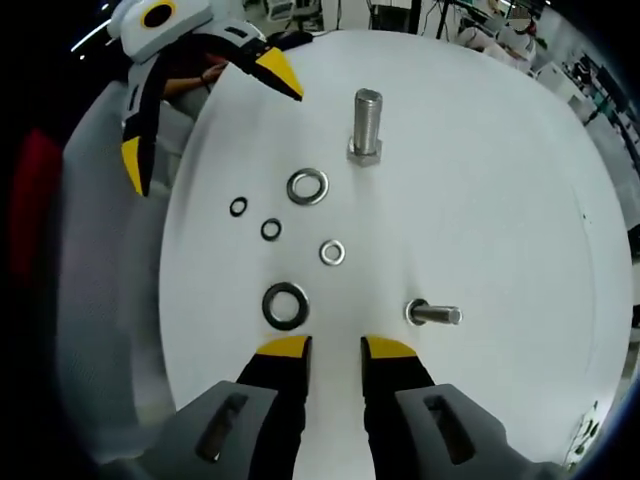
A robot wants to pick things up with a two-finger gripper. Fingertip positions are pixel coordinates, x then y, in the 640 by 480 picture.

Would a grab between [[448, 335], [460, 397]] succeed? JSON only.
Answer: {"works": false, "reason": "misses"}

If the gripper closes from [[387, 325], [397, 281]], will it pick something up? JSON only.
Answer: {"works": false, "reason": "misses"}

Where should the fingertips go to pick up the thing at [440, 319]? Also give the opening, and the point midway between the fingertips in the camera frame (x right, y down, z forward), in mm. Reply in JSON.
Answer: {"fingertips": [[421, 274], [443, 350]], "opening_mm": 50, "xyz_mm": [63, 41, 110]}

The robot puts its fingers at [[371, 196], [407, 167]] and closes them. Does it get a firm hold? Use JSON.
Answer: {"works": false, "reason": "misses"}

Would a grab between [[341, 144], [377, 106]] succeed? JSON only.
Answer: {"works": true}

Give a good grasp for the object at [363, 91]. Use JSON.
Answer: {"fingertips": [[331, 127], [398, 124]]}

